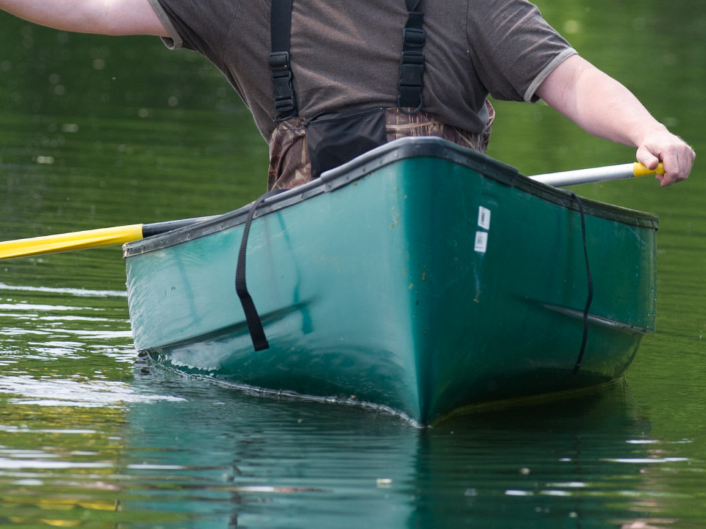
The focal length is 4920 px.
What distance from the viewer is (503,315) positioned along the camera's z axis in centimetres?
1299

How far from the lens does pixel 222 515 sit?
10985 millimetres

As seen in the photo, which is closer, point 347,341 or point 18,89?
point 347,341

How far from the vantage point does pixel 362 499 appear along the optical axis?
37.4 feet

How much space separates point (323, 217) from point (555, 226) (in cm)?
71

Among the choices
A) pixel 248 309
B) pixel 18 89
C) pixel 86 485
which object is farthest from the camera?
pixel 18 89

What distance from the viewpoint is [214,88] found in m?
25.1

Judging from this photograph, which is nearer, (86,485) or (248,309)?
(86,485)

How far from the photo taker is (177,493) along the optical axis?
11309 mm

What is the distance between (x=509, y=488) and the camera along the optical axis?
38.5ft

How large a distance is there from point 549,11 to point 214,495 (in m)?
20.2

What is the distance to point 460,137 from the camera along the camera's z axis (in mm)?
13700

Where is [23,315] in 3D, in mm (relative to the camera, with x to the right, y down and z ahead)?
(-1021, 159, 15214)

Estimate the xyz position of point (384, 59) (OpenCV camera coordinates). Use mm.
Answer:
(86, -554, 13315)

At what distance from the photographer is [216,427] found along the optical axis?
504 inches

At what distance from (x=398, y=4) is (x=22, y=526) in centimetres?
311

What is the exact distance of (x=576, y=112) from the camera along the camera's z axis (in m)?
13.1

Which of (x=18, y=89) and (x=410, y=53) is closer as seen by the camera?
(x=410, y=53)

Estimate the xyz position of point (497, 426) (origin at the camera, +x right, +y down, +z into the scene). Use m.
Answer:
(0.39, 0.43, 13.22)

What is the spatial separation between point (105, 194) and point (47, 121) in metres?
3.47

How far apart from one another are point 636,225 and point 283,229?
4.61 ft

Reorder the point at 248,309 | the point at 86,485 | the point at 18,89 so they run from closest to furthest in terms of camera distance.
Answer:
the point at 86,485, the point at 248,309, the point at 18,89

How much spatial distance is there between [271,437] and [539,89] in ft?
4.59
